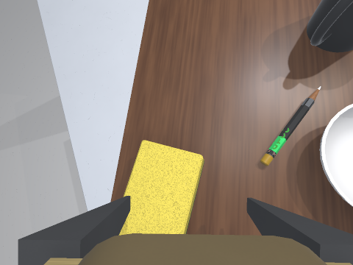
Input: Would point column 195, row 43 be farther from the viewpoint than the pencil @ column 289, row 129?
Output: Yep
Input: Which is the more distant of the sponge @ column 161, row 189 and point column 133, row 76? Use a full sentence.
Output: Between the sponge @ column 161, row 189 and point column 133, row 76, the more distant from the lens is point column 133, row 76.
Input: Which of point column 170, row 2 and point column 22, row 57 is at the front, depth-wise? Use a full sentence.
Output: Checking point column 170, row 2 against point column 22, row 57, the one with less depth is point column 170, row 2.
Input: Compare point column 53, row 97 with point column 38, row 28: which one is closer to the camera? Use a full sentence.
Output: Between point column 38, row 28 and point column 53, row 97, the nearer to the camera turns out to be point column 53, row 97.
